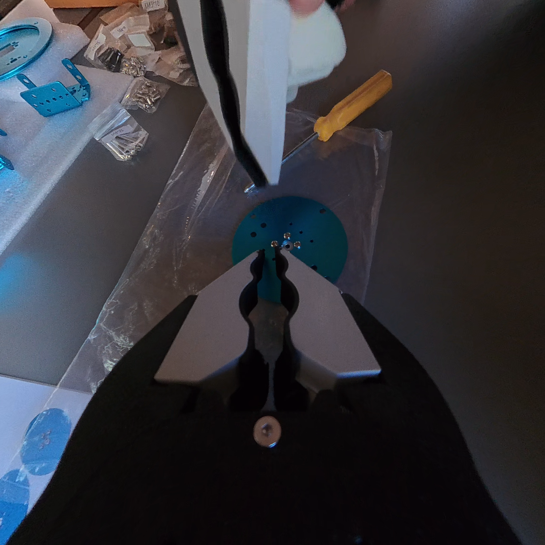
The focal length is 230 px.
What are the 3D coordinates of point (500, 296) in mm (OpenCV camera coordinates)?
(134, 14, 135)

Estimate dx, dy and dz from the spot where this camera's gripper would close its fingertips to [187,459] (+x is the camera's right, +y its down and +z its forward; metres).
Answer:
(-0.017, 0.052, -0.107)

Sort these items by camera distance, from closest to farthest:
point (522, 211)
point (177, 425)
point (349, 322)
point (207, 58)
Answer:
point (177, 425), point (349, 322), point (207, 58), point (522, 211)

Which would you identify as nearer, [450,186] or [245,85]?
[245,85]

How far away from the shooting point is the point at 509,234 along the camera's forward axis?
0.476 ft

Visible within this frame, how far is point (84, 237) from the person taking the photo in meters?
0.192

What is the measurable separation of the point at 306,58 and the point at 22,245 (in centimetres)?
26.2

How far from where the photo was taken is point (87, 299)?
17.3 centimetres

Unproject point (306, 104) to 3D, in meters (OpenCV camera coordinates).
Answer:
(0.030, -0.149, 0.203)

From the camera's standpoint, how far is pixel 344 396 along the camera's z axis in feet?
0.200

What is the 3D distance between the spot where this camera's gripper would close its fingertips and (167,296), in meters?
0.083

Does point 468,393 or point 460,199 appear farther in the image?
point 460,199

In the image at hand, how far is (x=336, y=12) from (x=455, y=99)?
16.2cm

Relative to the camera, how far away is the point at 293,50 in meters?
0.098

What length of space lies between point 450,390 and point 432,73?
0.245m

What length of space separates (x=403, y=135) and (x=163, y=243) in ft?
0.676

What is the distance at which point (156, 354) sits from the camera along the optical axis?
0.231ft

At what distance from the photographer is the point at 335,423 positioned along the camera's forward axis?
51 millimetres

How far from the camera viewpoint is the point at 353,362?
0.225ft

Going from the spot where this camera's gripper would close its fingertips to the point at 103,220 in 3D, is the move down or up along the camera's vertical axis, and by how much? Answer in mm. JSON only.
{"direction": "up", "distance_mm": 30}

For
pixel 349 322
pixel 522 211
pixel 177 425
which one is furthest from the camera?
pixel 522 211

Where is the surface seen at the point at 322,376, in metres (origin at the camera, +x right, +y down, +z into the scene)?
(0.014, 0.030, 0.066)

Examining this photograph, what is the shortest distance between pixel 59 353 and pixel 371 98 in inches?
11.81

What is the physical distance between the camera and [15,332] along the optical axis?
0.173 m

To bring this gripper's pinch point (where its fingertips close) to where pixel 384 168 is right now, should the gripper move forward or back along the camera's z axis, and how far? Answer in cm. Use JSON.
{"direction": "forward", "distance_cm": 2.0}

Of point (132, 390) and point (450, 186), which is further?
point (450, 186)

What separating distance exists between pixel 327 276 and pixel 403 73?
0.647 feet
